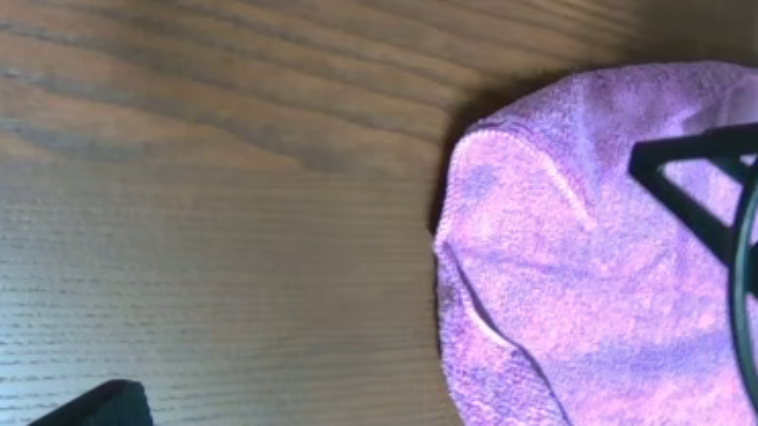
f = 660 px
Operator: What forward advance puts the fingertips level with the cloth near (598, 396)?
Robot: 7.1 in.
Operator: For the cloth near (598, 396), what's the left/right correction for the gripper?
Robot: 3.1 in right.
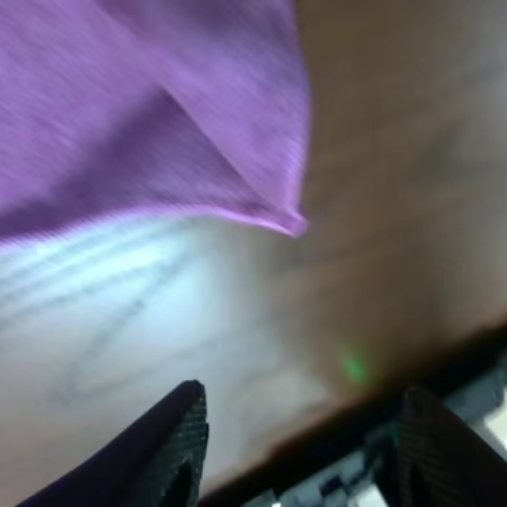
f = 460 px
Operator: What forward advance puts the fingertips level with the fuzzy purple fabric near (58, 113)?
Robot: 4.0 in.
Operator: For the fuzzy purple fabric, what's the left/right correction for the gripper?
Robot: 3.6 in left.
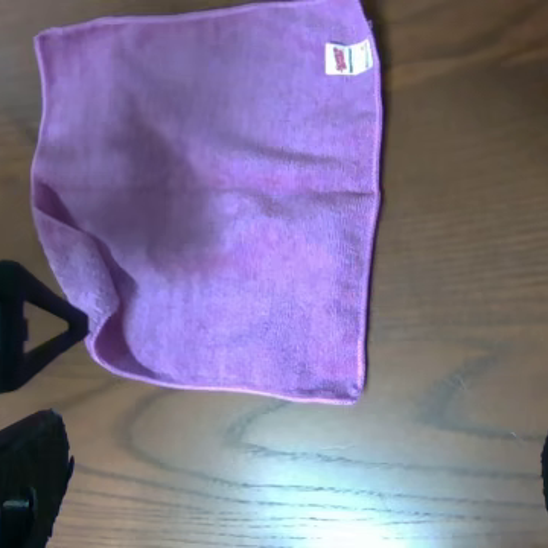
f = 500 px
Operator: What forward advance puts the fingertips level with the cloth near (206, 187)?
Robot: 11.6 in.
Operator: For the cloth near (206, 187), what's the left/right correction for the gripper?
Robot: 2.9 in left.
